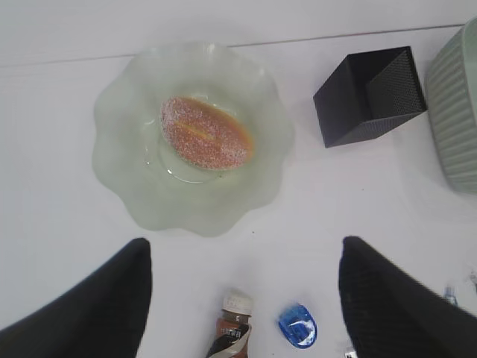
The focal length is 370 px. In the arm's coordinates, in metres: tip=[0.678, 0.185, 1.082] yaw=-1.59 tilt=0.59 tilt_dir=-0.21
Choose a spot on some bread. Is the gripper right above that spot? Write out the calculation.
Bread: at (204, 134)
Going straight down, the gripper lands at: (207, 249)
Gap right in the picture ≈ -0.009 m
Gap up in the picture ≈ 0.120 m
Picture right, in the arm's axes = (cos(yaw), sin(yaw)) = (cos(-1.59), sin(-1.59)) = (-0.019, -1.000)
Picture up, in the arm's axes = (-sin(yaw), cos(yaw)) = (1.000, -0.019)
Move = gap right · picture right + gap up · picture up = -0.009 · (-0.019, -1.000) + 0.120 · (1.000, -0.019) = (0.120, 0.007) m
New position = tip + move = (0.678, 0.185) + (0.120, 0.007) = (0.798, 0.192) m
Distance to move = √(0.120² + 0.007²) = 0.120 m
Lined up (within 0.02 m)? 0.120 ≥ 0.02, so no
